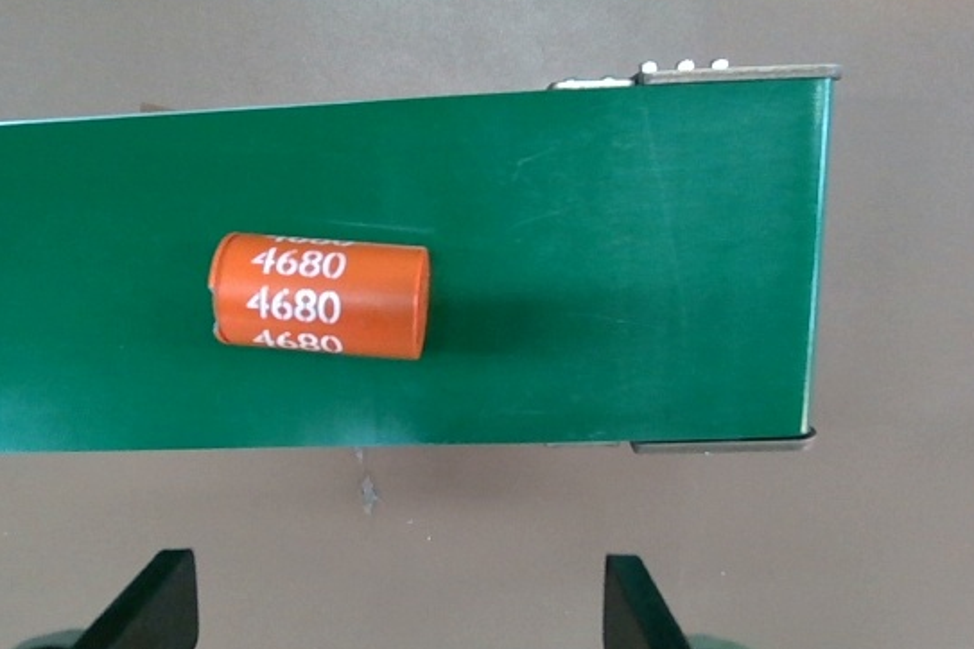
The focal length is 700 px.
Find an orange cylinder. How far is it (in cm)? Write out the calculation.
Location: (287, 291)
Edges: (210, 287), (428, 304)
Size in the image = sqrt((428 - 210)**2 + (304 - 287)**2) = 219 px
True size ~ 8.3 cm
Distance from the camera = focal length * true size / size in the image = 700 * 8.3 / 219 = 26.5 cm
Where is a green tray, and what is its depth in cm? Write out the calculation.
Location: (621, 235)
Edges: (350, 104), (356, 445)
Size in the image = sqrt((356 - 350)**2 + (445 - 104)**2) = 341 px
True size ~ 14.6 cm
Distance from the camera = focal length * true size / size in the image = 700 * 14.6 / 341 = 30.0 cm
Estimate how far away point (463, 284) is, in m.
0.293
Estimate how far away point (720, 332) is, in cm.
29.3
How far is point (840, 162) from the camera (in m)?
0.341
